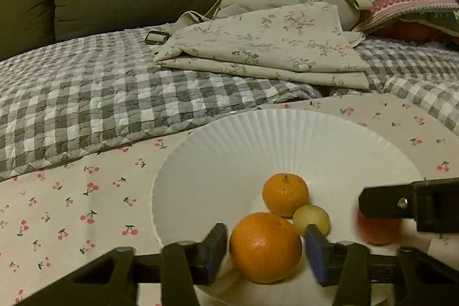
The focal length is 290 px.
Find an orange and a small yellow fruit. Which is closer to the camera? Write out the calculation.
Orange: at (264, 243), depth ≈ 13.8 cm
Small yellow fruit: at (308, 214), depth ≈ 20.3 cm
Depths: 13.8 < 20.3
Answer: orange
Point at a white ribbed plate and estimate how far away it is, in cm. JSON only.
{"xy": [211, 179], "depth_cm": 23.3}
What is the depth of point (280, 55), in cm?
41.0
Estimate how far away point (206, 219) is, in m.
0.202
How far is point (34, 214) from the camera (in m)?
0.210
